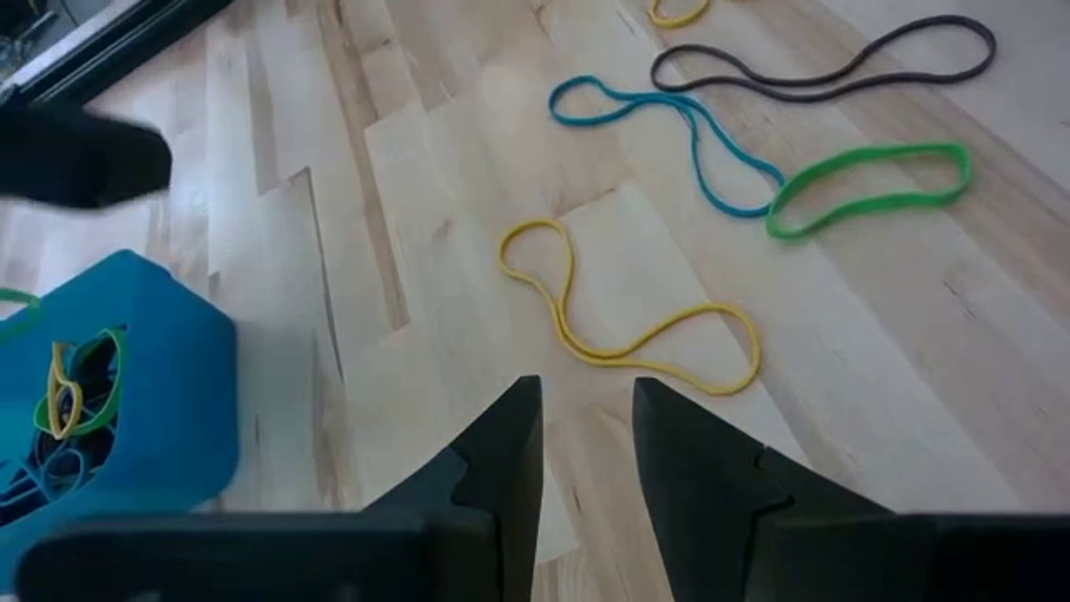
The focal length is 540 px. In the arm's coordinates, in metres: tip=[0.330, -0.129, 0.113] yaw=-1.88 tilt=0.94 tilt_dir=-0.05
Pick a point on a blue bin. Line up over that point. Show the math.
Blue bin: pixel (164, 470)
Going straight down, the gripper lands at: (666, 503)
Offset right in the image ~ -0.212 m
Offset up in the image ~ 0.020 m
Image right, in the arm's axes = (cos(yaw), sin(yaw)) = (cos(-1.88), sin(-1.88)) = (-0.304, -0.953)
Image up, in the arm's axes = (-sin(yaw), cos(yaw)) = (0.953, -0.304)
Move = offset right * image right + offset up * image up = -0.212 * (-0.304, -0.953) + 0.020 * (0.953, -0.304) = (0.084, 0.196) m
Goal = tip + move = (0.330, -0.129) + (0.084, 0.196) = (0.414, 0.067) m
Length of the move = sqrt(0.084**2 + 0.196**2) = 0.213 m
Lined up before the move (within 0.02 m)? 0.213 >= 0.02, so no
